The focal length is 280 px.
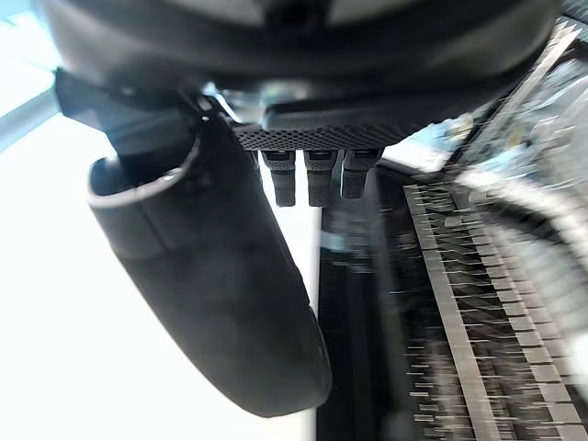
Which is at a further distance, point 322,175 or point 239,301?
point 322,175

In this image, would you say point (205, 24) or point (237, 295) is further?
point (237, 295)

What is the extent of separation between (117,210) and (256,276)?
0.095 feet

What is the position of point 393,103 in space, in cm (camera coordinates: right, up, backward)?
(1.9, 2.3, -5.3)

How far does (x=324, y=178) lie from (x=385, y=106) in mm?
90

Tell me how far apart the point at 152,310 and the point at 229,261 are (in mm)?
21

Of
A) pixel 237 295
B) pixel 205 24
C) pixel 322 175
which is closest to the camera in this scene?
pixel 205 24

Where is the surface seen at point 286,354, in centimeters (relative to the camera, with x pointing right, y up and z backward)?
(-0.3, -3.4, -7.2)

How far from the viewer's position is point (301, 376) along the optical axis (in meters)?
0.076

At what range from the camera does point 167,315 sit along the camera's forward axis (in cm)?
6.1

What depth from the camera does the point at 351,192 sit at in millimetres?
155

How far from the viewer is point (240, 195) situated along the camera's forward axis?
5.6cm

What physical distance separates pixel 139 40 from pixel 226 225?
0.033 m

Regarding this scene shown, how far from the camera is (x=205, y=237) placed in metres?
0.053

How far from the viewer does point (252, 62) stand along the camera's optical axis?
46 millimetres

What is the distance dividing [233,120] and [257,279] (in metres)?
0.037

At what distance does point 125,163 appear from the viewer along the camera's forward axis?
0.177 feet

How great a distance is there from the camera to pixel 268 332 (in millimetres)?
67

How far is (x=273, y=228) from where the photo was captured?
0.063m

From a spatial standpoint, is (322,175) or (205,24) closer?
(205,24)

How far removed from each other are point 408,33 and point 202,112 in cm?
3.8

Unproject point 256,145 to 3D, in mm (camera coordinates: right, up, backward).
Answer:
(-12, 24, -84)

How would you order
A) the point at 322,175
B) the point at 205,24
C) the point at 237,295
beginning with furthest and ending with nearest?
the point at 322,175
the point at 237,295
the point at 205,24
